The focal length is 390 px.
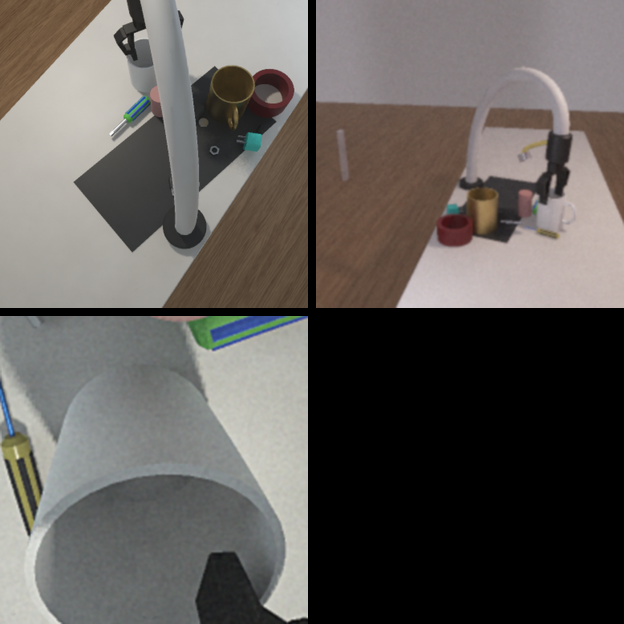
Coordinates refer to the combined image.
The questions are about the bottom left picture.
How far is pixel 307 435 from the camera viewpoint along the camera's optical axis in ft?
0.692

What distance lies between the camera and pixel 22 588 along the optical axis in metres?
0.248

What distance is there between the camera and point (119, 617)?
0.142 meters

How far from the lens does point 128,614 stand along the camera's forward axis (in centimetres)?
14.5

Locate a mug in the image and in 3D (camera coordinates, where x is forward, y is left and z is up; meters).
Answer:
(144, 525), at (0.198, 0.005, -0.028)

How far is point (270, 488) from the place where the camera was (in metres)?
0.226

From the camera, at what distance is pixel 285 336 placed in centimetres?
18.3

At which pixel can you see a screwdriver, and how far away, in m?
(20, 464), 0.186 m

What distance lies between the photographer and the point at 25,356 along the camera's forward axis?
175mm
